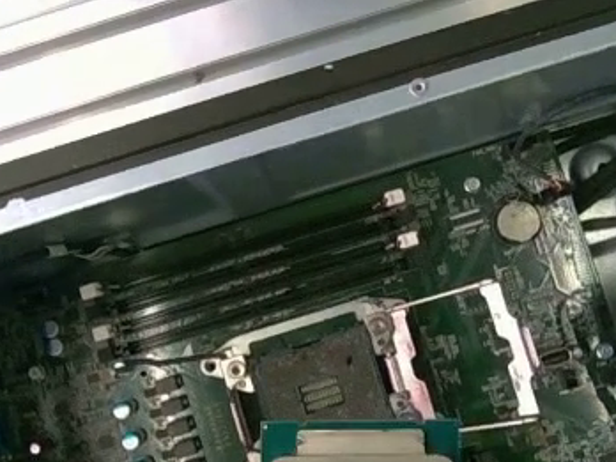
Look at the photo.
estimated 3D distance, the cpu cover at column 406, row 358 to pixel column 71, row 151 = 18.6 cm
Distance (pixel column 229, row 131, pixel column 43, row 75) = 22.9 cm
more distant of pixel column 505, row 370 / pixel column 229, row 131 = Pixel column 505, row 370
camera-to-pixel column 34, row 282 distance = 33.6 cm
the cpu cover at column 406, row 358 depth (from camera) = 32.1 cm
